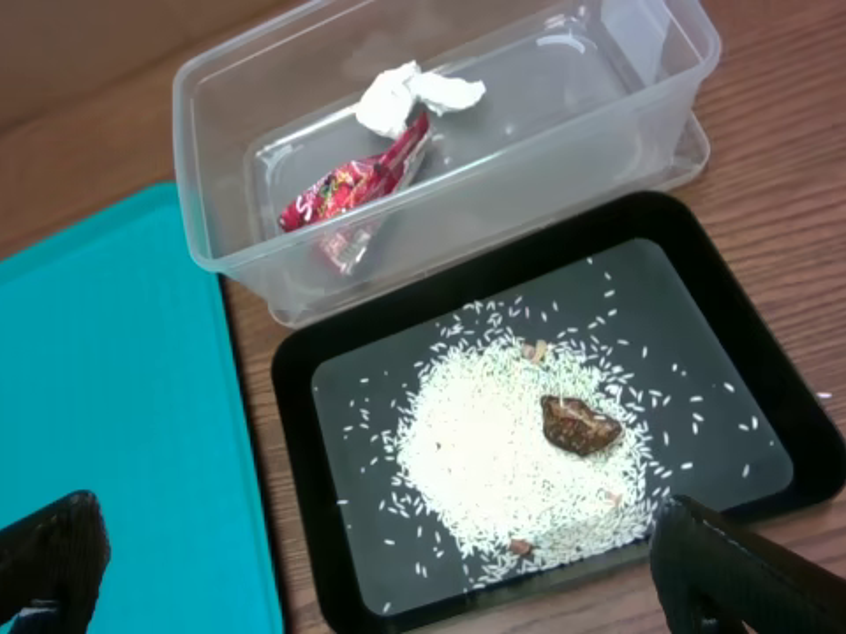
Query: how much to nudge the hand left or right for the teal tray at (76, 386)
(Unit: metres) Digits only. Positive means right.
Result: -0.25
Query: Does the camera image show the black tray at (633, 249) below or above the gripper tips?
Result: Above.
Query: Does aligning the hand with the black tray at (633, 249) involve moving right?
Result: Yes.
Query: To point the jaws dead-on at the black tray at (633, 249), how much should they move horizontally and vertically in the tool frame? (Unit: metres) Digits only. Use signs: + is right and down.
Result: 0.16, 0.04
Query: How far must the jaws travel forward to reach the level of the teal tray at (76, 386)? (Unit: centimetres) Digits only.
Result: 32
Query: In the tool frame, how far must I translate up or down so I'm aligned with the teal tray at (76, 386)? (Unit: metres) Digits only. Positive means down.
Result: 0.18
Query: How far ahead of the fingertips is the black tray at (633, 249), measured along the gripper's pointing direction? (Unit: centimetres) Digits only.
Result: 28
